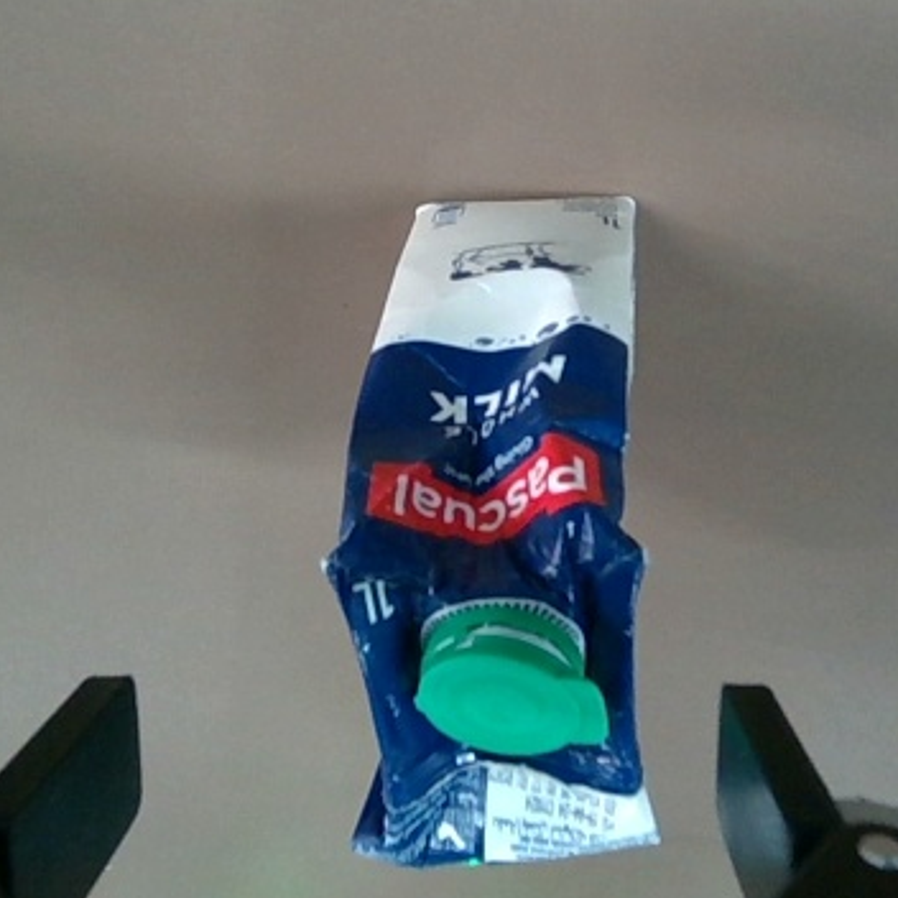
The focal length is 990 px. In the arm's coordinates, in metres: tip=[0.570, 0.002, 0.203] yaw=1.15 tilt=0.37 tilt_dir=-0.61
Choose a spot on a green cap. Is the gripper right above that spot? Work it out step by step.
Green cap: pixel (511, 679)
Where the gripper would land: (444, 666)
Gap right in the picture ≈ 0.012 m
Gap up in the picture ≈ -0.001 m
Picture right, in the arm's axes = (cos(yaw), sin(yaw)) = (cos(1.15), sin(1.15)) = (0.408, 0.913)
Picture up, in the arm's axes = (-sin(yaw), cos(yaw)) = (-0.913, 0.408)
Move = gap right × picture right + gap up × picture up = 0.012 × (0.408, 0.913) + (-0.001) × (-0.913, 0.408) = (0.006, 0.011) m
Target = tip + move = (0.570, 0.002) + (0.006, 0.011) = (0.576, 0.013) m
Length of the move = √(0.006² + 0.011²) = 0.013 m
Lined up (within 0.02 m)? 0.013 < 0.02, so yes
